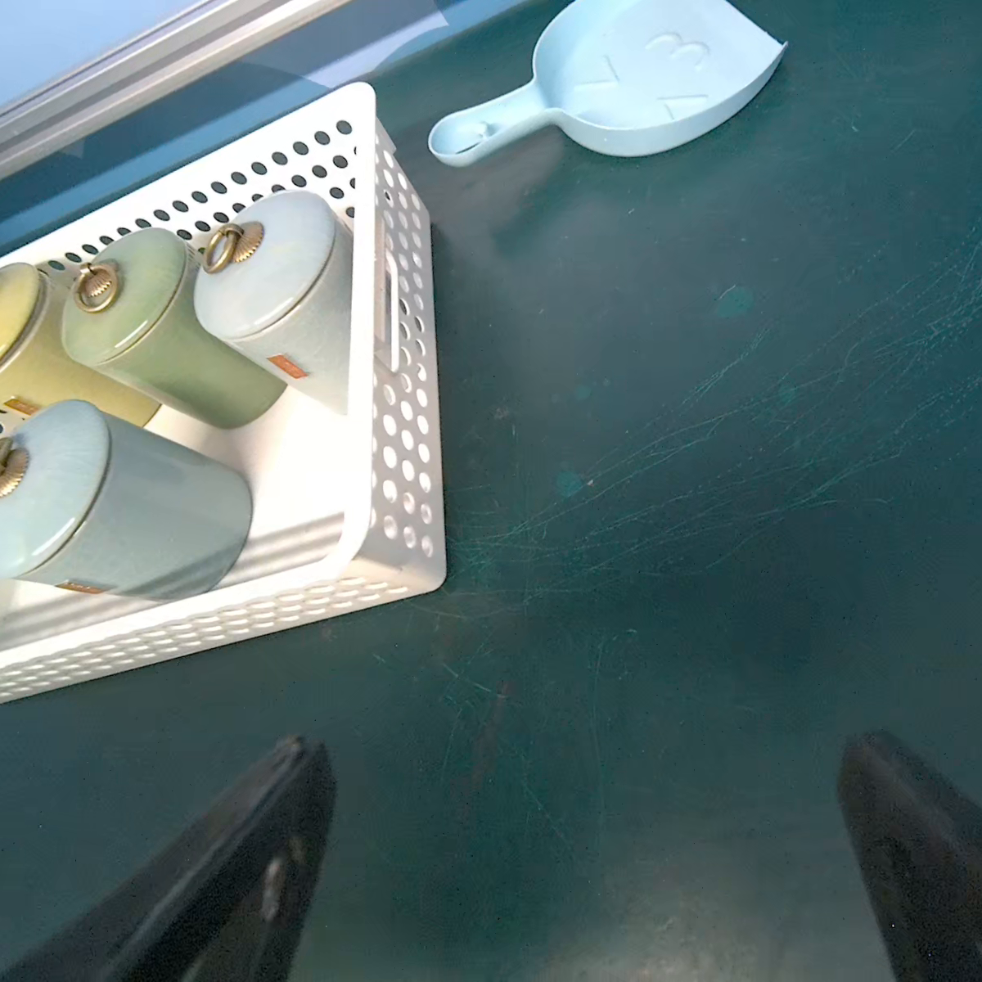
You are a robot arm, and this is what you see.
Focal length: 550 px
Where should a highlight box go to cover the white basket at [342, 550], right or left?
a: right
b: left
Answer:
b
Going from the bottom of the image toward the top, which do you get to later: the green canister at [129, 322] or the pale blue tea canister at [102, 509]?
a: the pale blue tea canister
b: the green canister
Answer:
b
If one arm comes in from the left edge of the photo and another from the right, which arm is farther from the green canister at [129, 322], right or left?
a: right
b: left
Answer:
a
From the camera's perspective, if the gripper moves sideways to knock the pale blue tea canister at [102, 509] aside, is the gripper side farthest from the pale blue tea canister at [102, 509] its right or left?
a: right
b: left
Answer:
a
